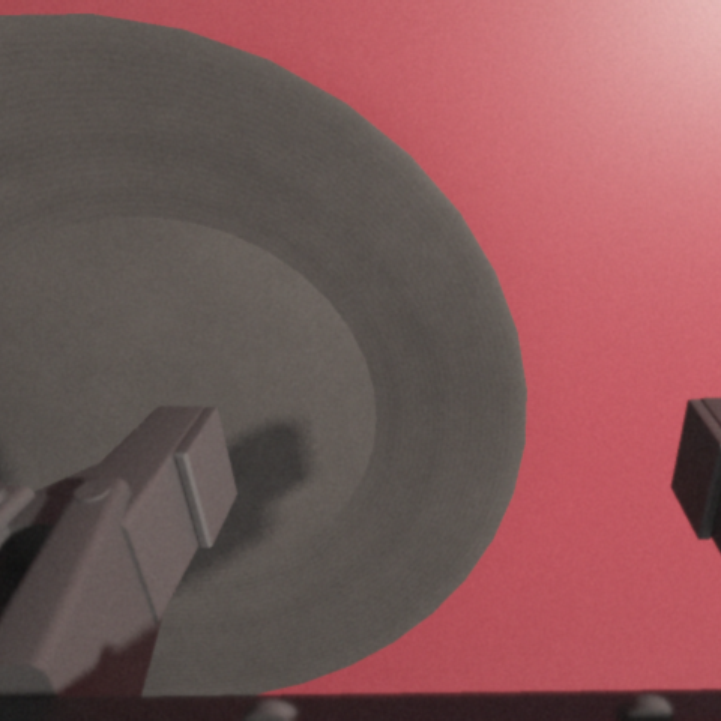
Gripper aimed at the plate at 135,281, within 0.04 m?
nope
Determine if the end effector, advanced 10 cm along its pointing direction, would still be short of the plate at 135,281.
nope
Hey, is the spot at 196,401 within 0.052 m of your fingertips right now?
nope
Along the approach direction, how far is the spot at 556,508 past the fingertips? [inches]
3.7 in
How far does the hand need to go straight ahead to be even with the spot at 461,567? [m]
0.069 m
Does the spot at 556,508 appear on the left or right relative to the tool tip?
right
